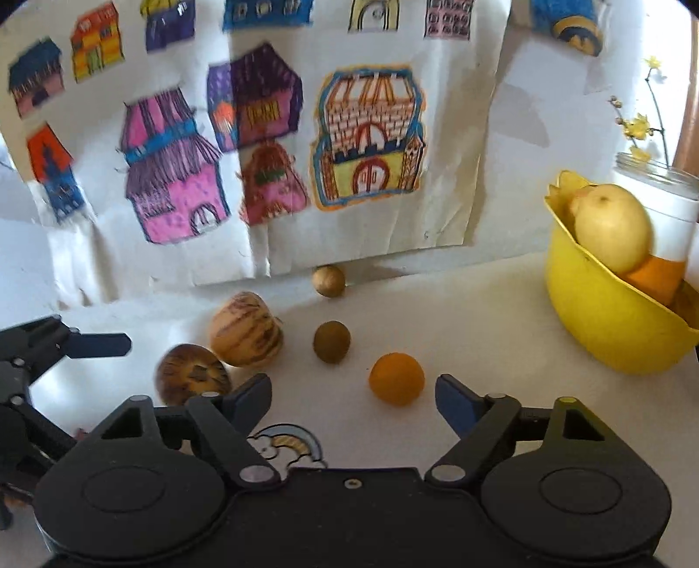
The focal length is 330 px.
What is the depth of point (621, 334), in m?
0.168
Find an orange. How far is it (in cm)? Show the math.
Location: (396, 377)
Edge pixels: (374, 365), (420, 392)
Size in the image = √((420 − 374)² + (392 − 365)²) = 53 px
Real size ≈ 3.3 cm
Depth = focal length × real size ÷ size in the image = 330 × 3.3 ÷ 53 = 20.5 cm
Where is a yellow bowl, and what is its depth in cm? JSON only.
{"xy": [620, 324], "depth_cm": 16.4}
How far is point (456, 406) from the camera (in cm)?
10.9
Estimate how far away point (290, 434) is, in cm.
19.0
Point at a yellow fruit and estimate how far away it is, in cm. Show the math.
Location: (246, 336)
Edge pixels: (221, 308), (270, 359)
Size in the image = √((270 − 221)² + (359 − 308)²) = 71 px
Real size ≈ 4.6 cm
Depth = focal length × real size ÷ size in the image = 330 × 4.6 ÷ 71 = 21.4 cm
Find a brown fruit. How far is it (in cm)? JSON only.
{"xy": [188, 371], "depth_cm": 17.2}
